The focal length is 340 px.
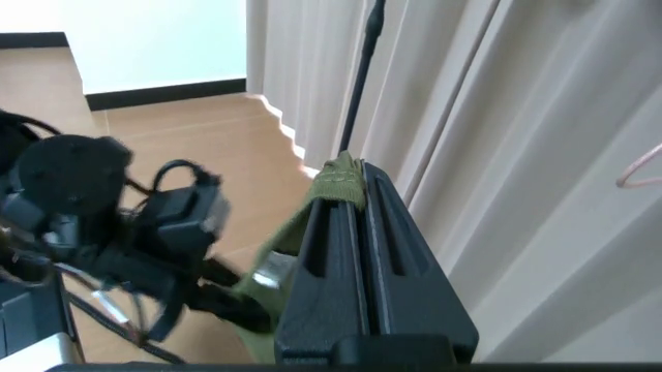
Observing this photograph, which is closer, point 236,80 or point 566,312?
point 566,312

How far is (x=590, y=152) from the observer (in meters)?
0.562

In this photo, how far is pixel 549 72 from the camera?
0.580 meters

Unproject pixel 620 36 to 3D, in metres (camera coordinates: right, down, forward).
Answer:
(0.424, -0.221, 0.488)

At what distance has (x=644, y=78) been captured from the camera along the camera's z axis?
47.4 cm

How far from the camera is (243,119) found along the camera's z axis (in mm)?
1680

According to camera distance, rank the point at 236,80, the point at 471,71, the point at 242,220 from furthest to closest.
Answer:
the point at 236,80
the point at 242,220
the point at 471,71

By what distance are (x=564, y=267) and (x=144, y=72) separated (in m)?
1.968

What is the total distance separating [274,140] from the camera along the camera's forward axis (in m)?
1.592

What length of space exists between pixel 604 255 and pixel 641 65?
0.340 meters

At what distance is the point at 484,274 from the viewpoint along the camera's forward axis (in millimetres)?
851

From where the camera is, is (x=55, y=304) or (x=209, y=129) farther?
(x=209, y=129)

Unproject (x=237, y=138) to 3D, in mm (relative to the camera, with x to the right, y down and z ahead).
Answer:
(-434, -227, 1575)

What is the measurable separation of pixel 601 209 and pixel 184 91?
1.850 metres

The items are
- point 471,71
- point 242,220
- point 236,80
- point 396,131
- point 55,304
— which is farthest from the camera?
point 236,80

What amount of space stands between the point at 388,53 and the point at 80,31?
1.462 m

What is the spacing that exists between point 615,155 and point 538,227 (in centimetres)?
20.7

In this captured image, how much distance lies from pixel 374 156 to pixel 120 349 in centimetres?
90.8

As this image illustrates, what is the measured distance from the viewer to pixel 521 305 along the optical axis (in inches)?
32.08

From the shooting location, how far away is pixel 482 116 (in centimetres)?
70.9

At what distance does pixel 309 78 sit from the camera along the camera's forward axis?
1185mm

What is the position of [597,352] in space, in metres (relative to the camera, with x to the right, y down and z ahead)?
(0.554, 0.343, 0.692)

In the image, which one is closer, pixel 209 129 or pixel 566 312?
pixel 566 312
